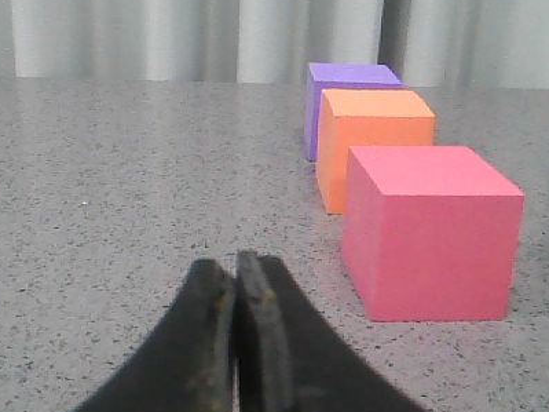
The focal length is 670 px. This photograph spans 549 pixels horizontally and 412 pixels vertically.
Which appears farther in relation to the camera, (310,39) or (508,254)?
(310,39)

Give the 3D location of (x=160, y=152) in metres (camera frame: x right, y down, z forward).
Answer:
(-0.085, -0.040, 0.495)

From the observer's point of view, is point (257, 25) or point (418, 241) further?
point (257, 25)

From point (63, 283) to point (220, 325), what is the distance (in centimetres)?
24.8

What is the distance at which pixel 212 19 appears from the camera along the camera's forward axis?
2.370 feet

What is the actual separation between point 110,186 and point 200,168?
0.221ft

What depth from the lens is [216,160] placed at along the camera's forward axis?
48.5 centimetres

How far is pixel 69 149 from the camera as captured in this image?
0.493 m

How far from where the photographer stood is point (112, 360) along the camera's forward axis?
0.272 metres

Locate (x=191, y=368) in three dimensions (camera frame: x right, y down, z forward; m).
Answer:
(-0.009, 0.018, 0.078)

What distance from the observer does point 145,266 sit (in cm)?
34.0

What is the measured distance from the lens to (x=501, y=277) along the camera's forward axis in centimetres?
30.7

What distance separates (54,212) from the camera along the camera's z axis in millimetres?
391

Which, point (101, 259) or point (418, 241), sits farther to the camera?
point (101, 259)

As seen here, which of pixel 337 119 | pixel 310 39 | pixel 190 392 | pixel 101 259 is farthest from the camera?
pixel 310 39

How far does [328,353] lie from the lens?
8.3 centimetres

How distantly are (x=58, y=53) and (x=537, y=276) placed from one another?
1.756ft

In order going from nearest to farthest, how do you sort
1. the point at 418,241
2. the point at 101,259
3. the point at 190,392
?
1. the point at 190,392
2. the point at 418,241
3. the point at 101,259

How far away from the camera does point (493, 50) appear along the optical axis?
2.430 feet

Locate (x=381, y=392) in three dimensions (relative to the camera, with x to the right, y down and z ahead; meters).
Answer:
(0.011, 0.020, 0.075)

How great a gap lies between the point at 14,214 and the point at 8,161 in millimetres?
90

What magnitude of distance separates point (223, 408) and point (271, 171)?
39.7 cm

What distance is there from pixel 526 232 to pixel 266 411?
34.9 centimetres
